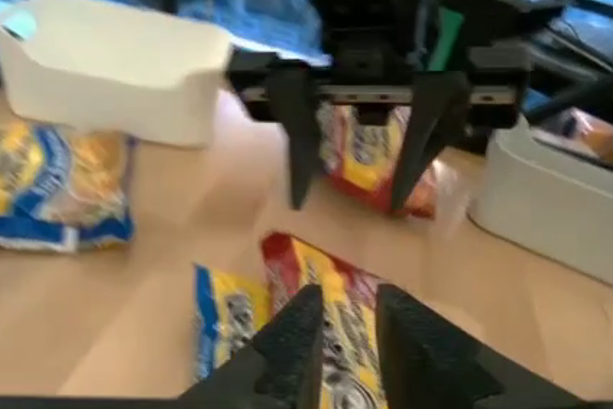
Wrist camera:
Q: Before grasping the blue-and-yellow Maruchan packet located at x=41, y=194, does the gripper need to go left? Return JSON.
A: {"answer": true}
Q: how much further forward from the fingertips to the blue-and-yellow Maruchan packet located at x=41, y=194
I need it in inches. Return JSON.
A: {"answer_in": 7.8}
